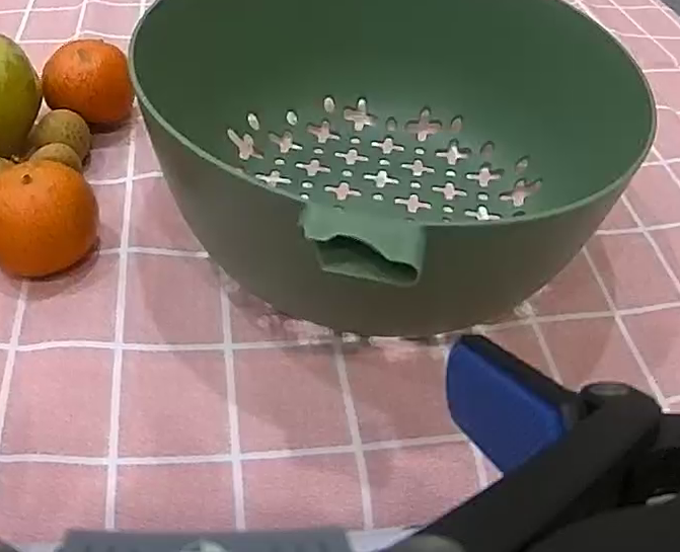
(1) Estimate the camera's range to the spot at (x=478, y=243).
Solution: Roughly 0.19m
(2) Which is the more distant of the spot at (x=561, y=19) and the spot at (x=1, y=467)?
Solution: The spot at (x=561, y=19)
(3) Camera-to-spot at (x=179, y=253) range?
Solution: Roughly 0.29m
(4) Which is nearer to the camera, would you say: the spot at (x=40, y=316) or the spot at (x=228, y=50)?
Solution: The spot at (x=40, y=316)
